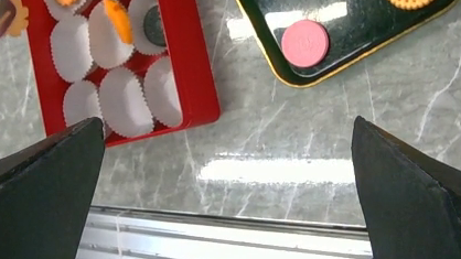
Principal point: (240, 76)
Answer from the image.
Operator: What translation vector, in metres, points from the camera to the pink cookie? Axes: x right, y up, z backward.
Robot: (0.062, 0.033, -0.404)
